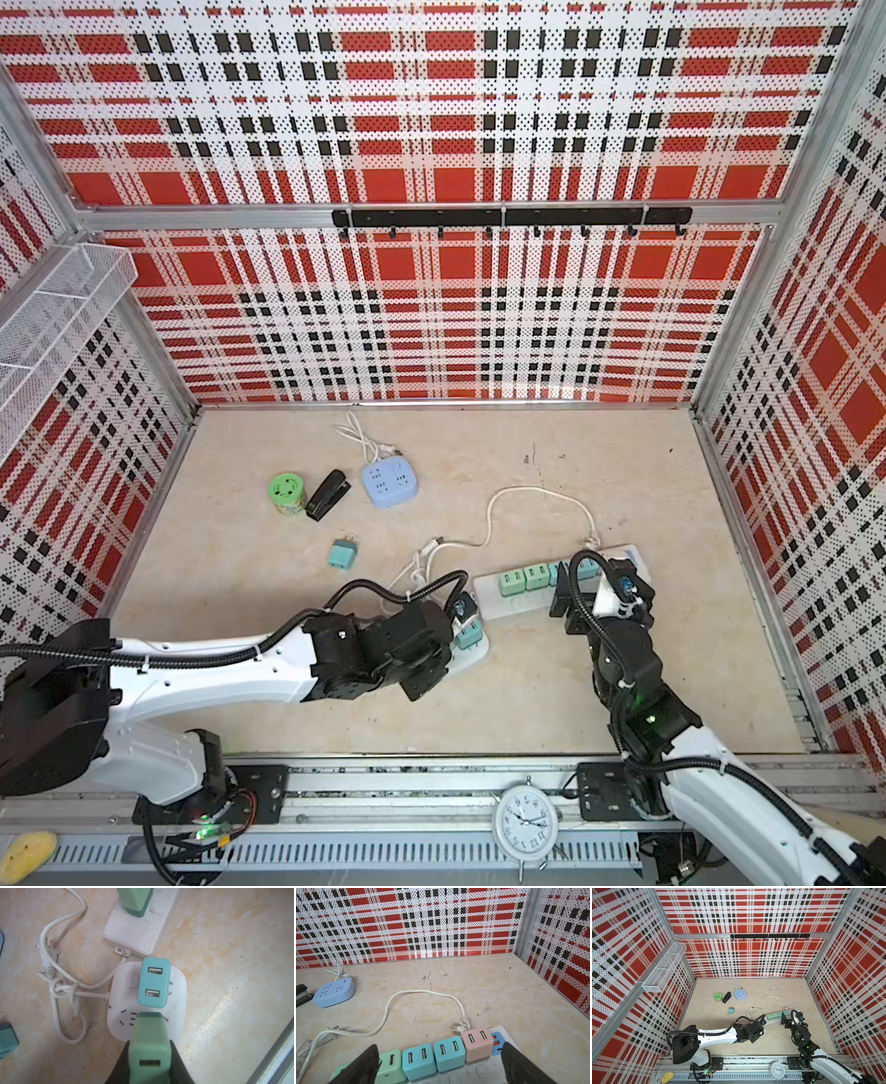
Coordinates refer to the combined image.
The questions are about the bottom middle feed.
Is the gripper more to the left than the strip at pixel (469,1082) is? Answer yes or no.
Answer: yes
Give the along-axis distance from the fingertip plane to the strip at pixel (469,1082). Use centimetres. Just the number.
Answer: 3.3
